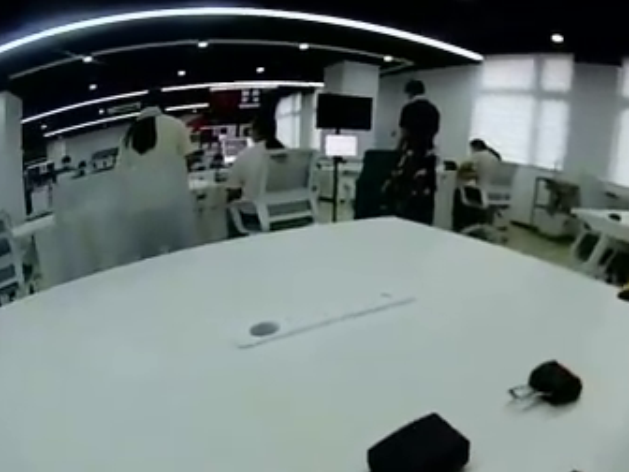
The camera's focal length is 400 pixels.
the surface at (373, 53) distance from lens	546 cm
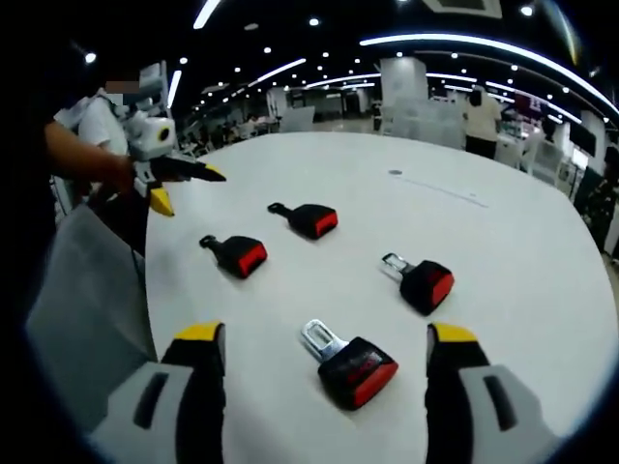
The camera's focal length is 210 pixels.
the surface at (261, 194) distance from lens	47 cm
